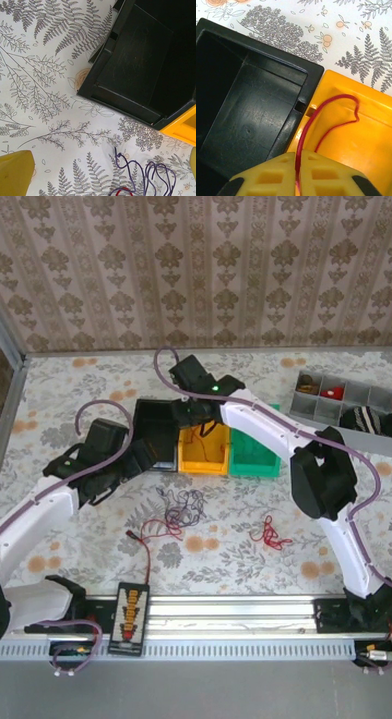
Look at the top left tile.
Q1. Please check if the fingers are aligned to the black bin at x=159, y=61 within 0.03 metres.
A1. No

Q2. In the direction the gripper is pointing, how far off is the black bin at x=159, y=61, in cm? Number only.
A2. 18.6

